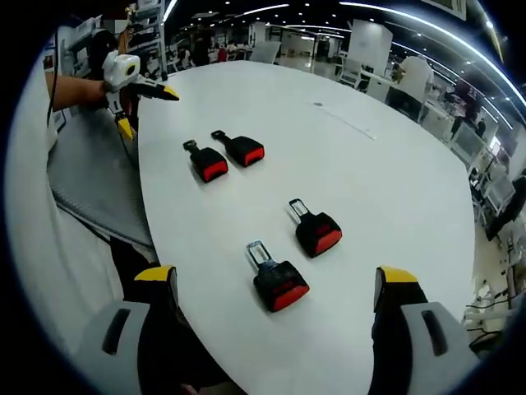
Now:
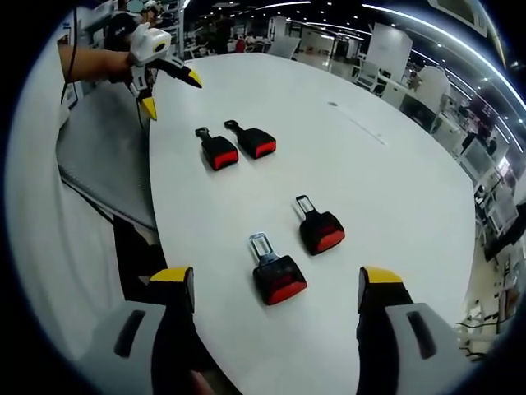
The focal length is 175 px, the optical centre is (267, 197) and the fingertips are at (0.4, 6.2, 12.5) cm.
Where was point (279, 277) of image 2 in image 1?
[280, 283]
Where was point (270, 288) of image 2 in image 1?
[272, 295]
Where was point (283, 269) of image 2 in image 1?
[284, 275]
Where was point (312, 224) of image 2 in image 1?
[308, 226]
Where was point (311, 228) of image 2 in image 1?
[307, 231]
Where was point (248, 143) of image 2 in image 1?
[236, 152]
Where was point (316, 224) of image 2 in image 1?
[312, 226]
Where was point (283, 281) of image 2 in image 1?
[285, 286]
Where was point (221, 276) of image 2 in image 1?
[222, 286]
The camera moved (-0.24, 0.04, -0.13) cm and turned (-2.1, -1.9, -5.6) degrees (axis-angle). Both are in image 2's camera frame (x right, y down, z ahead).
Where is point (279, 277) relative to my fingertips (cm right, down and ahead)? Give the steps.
Match in image 1: (280, 283)
Lens distortion: small
Corrected for the turn = (280, 283) rotated by (2.1, 1.9, 5.6) degrees = (278, 276)
Parallax in x = 278 − 279 = -1 px, too small to triangulate
Depth by eye ≈ 17.4 cm
Right of the camera ≈ 1.3 cm
Down from the camera ≈ 8.7 cm
From the fingertips = (right, down, depth) − fingertips = (1.3, 8.7, 17.4) − (0.4, 6.2, 12.5) = (0.9, 2.5, 4.9) cm
Between the fingers? no
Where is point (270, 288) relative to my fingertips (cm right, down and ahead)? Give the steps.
Match in image 1: (272, 295)
Lens distortion: too large to triangulate
Depth by eye ≈ 16.6 cm
Right of the camera ≈ 0.3 cm
Down from the camera ≈ 9.6 cm
From the fingertips = (right, down, depth) − fingertips = (0.3, 9.6, 16.6) − (0.4, 6.2, 12.5) = (-0.1, 3.4, 4.1) cm
Between the fingers? no
